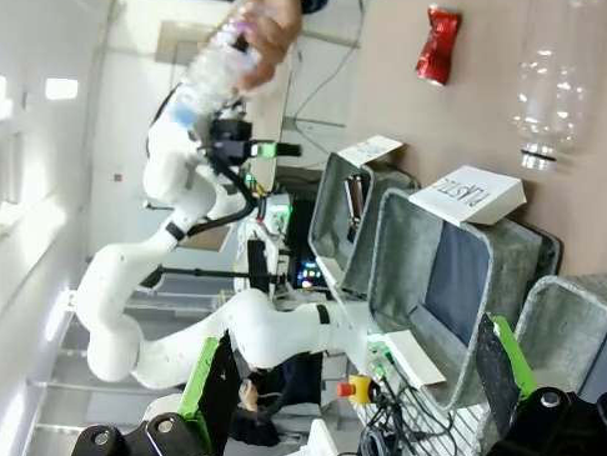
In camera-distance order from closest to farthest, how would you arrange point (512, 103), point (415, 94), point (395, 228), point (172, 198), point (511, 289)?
point (511, 289) < point (512, 103) < point (395, 228) < point (415, 94) < point (172, 198)

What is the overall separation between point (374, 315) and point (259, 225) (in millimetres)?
1562

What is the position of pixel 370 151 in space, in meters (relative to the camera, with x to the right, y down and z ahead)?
(0.125, -0.144, 0.844)

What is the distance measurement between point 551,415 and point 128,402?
13.755 feet

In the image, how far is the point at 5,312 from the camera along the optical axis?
9.454 feet

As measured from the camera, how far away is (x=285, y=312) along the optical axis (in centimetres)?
104.0

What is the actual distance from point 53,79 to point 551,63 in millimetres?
4165

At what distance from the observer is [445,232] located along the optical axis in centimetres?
67.3

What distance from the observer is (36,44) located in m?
3.031

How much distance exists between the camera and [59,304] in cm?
420.2

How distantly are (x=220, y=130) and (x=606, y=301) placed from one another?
744 millimetres

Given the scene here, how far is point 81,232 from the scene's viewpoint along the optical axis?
507.0cm

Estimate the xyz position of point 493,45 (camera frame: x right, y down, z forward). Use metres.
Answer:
(0.270, -0.265, 0.580)

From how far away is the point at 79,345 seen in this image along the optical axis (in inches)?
160.92

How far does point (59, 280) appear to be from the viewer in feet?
13.941

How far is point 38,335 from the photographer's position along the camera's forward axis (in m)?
3.541

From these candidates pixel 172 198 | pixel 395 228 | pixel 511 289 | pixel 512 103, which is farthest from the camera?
pixel 172 198

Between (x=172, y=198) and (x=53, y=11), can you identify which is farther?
(x=53, y=11)

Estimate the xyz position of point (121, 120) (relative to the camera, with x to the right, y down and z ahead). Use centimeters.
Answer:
(-234.6, -136.9, 543.5)

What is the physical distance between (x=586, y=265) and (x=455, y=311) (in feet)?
0.812

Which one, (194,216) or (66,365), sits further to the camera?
(66,365)

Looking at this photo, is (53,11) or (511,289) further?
(53,11)

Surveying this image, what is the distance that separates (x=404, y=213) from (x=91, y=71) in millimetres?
5208
